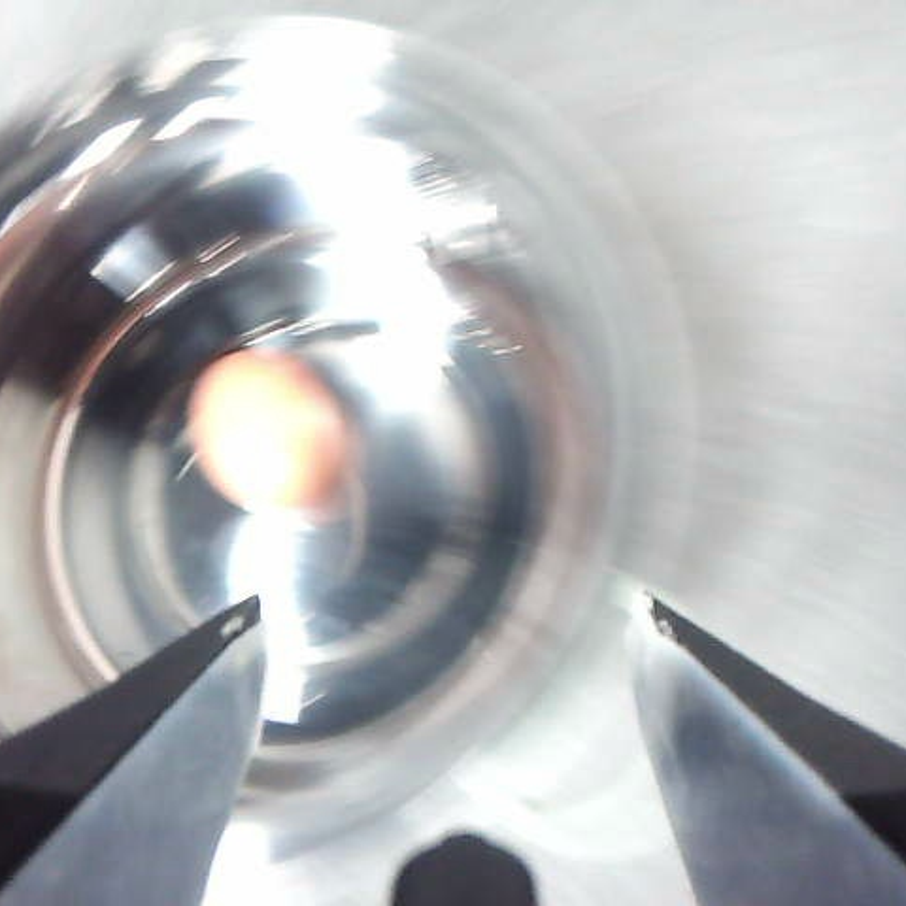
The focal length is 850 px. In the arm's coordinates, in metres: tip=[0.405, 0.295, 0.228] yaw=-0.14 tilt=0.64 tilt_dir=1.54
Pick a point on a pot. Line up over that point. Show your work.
Pot: pixel (21, 378)
Where the gripper would land: (487, 656)
Gap right in the picture ≈ -0.152 m
Gap up in the picture ≈ 0.085 m
Picture right, in the arm's axes = (cos(yaw), sin(yaw)) = (cos(-0.14), sin(-0.14)) = (0.990, -0.140)
Picture up, in the arm's axes = (-sin(yaw), cos(yaw)) = (0.140, 0.990)
Move = gap right * picture right + gap up * picture up = -0.152 * (0.990, -0.140) + 0.085 * (0.140, 0.990) = (-0.139, 0.105) m
Goal = tip + move = (0.405, 0.295) + (-0.139, 0.105) = (0.266, 0.400) m
Length of the move = sqrt((-0.139)^2 + 0.105^2) = 0.174 m
Already lined up (within 0.02 m)? 0.174 >= 0.02, so no
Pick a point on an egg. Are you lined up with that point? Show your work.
Egg: pixel (270, 431)
Where the gripper would land: (487, 656)
Gap right in the picture ≈ -0.068 m
Gap up in the picture ≈ 0.067 m
Picture right, in the arm's axes = (cos(yaw), sin(yaw)) = (cos(-0.14), sin(-0.14)) = (0.990, -0.140)
Picture up, in the arm's axes = (-sin(yaw), cos(yaw)) = (0.140, 0.990)
Move = gap right * picture right + gap up * picture up = -0.068 * (0.990, -0.140) + 0.067 * (0.140, 0.990) = (-0.058, 0.076) m
Goal = tip + move = (0.405, 0.295) + (-0.058, 0.076) = (0.347, 0.371) m
Length of the move = sqrt((-0.058)^2 + 0.076^2) = 0.096 m
Lined up (within 0.02 m)? 0.096 >= 0.02, so no
